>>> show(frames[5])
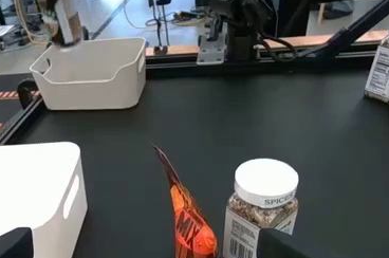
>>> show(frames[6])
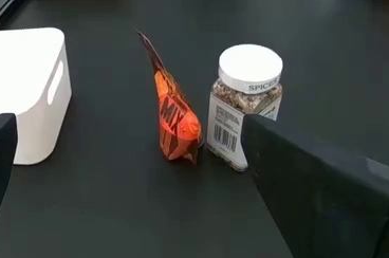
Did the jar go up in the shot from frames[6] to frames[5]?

no

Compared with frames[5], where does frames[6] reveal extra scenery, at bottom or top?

bottom

